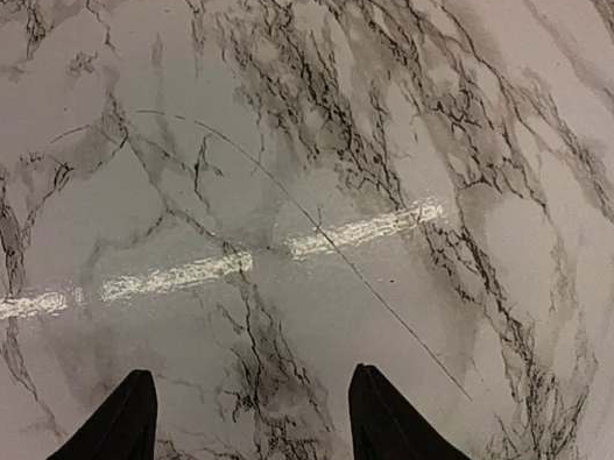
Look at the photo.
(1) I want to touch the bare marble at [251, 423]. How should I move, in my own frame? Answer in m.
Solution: left by 0.001 m, then down by 0.075 m, then forward by 0.034 m
